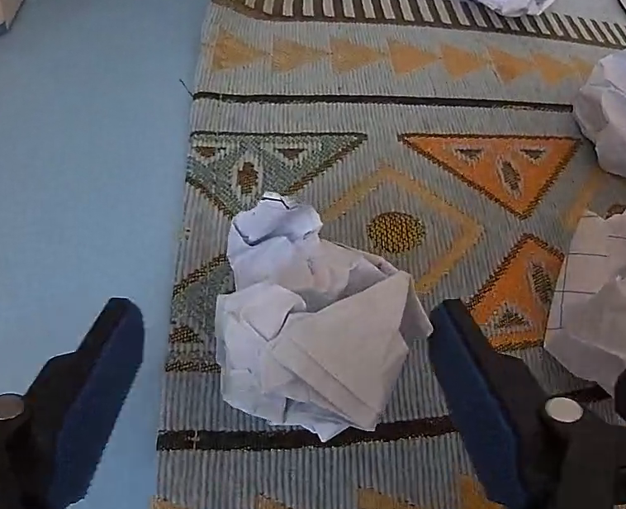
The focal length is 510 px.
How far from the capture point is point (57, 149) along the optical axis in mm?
175

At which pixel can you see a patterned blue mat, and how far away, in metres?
(371, 135), 0.191 metres

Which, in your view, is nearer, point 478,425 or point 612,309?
point 478,425

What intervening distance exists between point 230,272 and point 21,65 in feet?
0.499

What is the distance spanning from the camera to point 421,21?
238mm

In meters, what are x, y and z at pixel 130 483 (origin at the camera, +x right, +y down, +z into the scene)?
(-0.047, 0.063, 0.120)

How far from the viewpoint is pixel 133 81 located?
0.648 ft

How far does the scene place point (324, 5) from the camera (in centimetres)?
23.8

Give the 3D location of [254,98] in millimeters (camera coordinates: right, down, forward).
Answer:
(-23, -62, 196)

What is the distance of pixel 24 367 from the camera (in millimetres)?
132

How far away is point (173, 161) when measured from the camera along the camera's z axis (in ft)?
0.575

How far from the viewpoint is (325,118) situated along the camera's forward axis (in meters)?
0.193

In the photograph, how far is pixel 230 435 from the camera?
0.128 meters

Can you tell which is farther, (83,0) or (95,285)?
(83,0)

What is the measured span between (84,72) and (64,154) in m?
0.051

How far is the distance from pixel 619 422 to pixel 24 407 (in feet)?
0.520

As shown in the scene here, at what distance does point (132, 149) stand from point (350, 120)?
8.5 centimetres

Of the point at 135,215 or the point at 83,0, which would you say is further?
the point at 83,0
